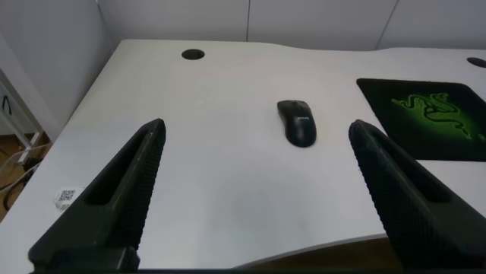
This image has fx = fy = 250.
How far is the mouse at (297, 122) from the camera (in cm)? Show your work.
Real span ~ 5.0 cm
Endpoints: (284, 126), (312, 118)
Span in the image = sqrt((312 - 284)**2 + (126 - 118)**2) = 29 px
Depth = focal length * real span / span in the image = 250 * 5.0 / 29 = 43.1 cm
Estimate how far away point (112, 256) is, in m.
0.06
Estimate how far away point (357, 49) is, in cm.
75.0
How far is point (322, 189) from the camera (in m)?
0.36
